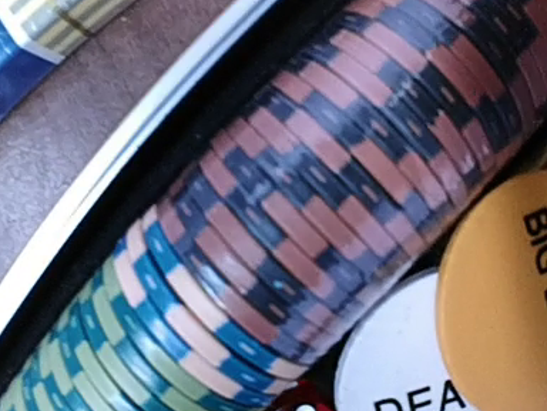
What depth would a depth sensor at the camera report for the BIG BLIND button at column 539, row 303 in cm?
7.6 centimetres
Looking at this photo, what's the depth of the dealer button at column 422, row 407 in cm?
8.1 centimetres
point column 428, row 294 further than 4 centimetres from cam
yes
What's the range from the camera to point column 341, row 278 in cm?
6.6 centimetres
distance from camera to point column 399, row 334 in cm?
8.0 centimetres
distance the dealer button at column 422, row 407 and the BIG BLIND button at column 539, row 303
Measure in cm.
2.9 centimetres
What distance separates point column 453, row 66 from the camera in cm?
6.2 centimetres
